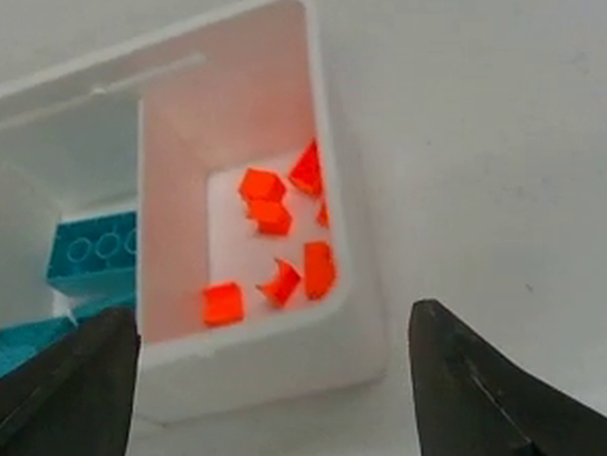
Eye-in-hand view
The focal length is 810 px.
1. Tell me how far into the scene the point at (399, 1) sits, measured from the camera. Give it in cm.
41.3 cm
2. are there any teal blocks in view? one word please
yes
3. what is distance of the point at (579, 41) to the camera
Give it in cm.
36.4 cm
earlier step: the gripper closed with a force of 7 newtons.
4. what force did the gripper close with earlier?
it closed with a force of 7 newtons.
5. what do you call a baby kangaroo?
a baby kangaroo is called a joey.
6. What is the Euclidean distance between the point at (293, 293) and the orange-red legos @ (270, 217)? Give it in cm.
3.6 cm
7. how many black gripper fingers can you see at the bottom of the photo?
two fingers
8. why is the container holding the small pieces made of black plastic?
the container is actually white, not black.
